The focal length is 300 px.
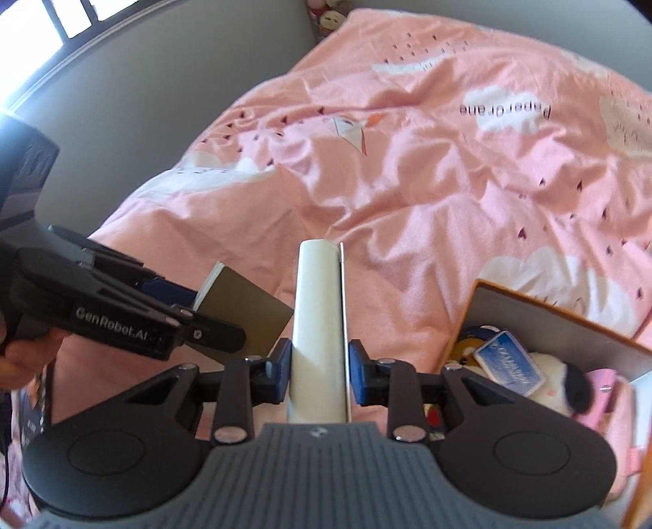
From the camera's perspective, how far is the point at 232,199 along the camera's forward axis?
32.4 cm

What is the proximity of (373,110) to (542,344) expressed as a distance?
0.44 metres

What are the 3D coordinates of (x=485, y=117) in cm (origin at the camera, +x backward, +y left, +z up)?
(-42.0, -28.3, 27.0)

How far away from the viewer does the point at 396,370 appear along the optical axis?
0.301 ft

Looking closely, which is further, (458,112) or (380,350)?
(458,112)

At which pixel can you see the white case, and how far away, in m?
(320,326), 0.135 m

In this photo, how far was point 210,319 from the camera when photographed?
0.579 feet

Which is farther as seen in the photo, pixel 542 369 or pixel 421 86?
pixel 421 86

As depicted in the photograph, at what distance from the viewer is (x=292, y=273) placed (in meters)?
0.35

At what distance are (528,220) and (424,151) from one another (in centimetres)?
17.1

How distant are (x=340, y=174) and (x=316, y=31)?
1808 mm

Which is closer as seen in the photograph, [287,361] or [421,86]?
[287,361]

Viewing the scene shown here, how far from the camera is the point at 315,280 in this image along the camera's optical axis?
0.15 meters

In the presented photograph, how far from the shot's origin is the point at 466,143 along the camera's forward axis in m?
0.40

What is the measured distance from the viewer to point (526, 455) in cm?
4.2

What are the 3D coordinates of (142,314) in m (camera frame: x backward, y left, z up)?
(-0.124, 0.082, -0.018)

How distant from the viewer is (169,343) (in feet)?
0.44

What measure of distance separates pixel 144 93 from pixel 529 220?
1440mm

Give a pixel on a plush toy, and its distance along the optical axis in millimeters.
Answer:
[558,379], 181 millimeters

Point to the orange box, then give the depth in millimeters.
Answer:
[530,301], 187 millimeters

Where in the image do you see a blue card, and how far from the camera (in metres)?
(509,368), 0.201 metres
